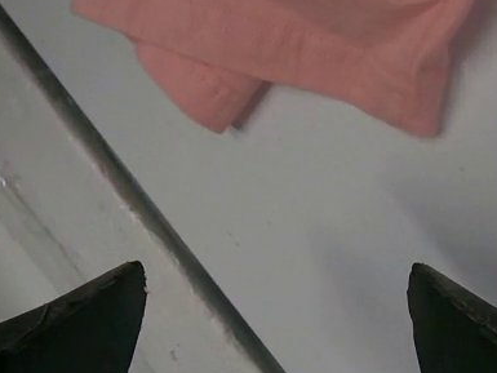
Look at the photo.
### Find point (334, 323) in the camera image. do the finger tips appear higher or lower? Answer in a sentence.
The finger tips are higher in the camera image.

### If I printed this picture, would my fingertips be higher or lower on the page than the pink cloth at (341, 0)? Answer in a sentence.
In the picture, the fingertips appear lower than the pink cloth at (341, 0).

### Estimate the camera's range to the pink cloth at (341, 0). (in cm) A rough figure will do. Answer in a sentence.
The camera depth at the pink cloth is 19 centimetres.

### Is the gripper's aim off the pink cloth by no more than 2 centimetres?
no

